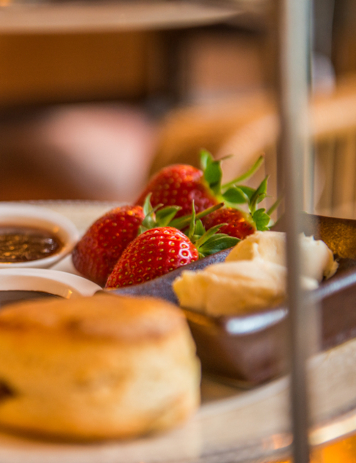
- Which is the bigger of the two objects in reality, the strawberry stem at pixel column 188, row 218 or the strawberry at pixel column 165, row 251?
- The strawberry.
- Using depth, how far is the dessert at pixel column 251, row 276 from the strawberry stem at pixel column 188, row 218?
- 8.7 centimeters.
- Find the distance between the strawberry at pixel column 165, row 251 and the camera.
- 33.8 centimeters.
